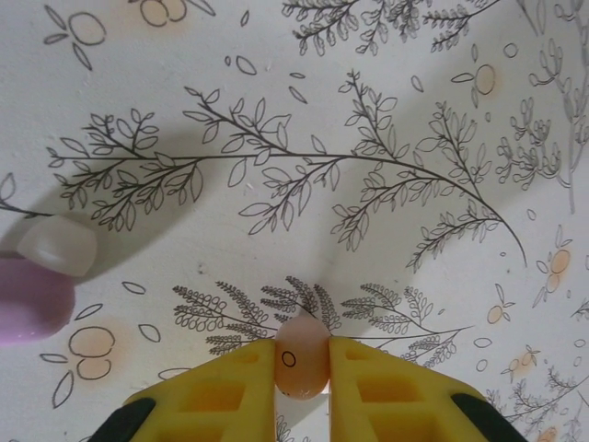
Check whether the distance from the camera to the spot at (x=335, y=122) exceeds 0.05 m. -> yes
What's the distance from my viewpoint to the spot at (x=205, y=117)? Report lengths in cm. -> 8 cm
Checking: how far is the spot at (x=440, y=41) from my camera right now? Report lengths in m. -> 0.10 m
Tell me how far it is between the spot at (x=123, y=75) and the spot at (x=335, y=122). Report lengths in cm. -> 5 cm
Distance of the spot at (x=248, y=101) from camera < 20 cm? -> yes
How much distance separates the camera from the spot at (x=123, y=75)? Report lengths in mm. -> 70 mm
